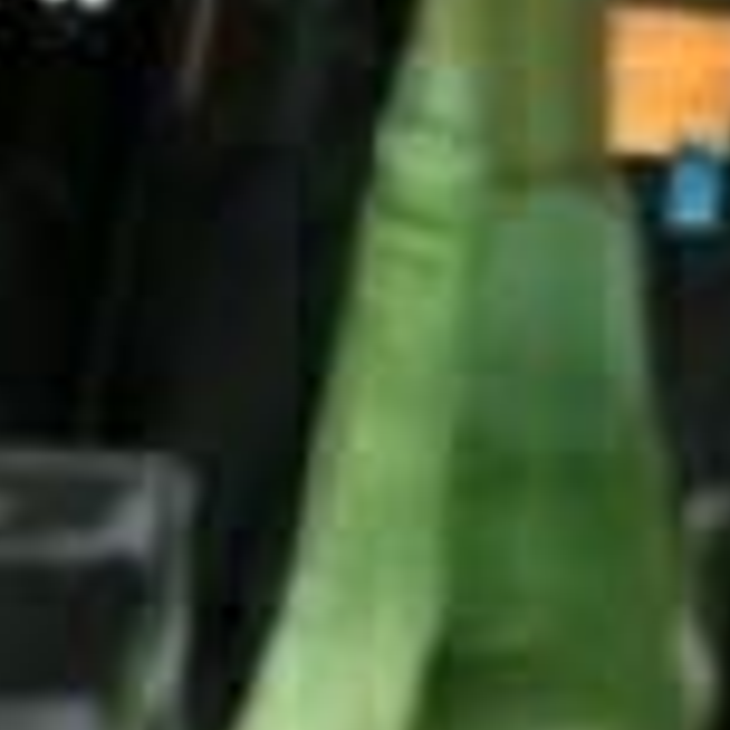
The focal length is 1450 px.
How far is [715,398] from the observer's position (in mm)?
1099

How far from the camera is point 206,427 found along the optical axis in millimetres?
1155

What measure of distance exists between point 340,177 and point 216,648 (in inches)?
15.10

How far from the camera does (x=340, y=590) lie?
0.092 meters

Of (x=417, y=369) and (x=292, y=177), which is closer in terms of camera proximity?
(x=417, y=369)

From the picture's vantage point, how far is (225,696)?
1.090 m

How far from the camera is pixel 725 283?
111.4cm

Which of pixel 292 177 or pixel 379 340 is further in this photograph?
pixel 292 177

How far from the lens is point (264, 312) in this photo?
116.1 centimetres

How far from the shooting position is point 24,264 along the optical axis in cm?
108.0

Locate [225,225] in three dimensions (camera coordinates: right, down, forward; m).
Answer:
(-0.113, -0.113, 1.184)

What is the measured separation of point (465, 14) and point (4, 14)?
2305 millimetres

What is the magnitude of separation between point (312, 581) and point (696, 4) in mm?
2235

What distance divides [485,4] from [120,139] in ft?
3.725

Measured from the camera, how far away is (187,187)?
120.2cm

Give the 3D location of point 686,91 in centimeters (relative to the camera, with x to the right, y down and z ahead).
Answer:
(52.3, -44.5, 237.2)

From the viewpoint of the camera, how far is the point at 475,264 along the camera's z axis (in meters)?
0.085

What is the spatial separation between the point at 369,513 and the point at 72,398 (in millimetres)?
1088

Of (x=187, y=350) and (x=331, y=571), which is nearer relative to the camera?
(x=331, y=571)

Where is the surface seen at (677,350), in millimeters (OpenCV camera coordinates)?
(239, -11, 1109)
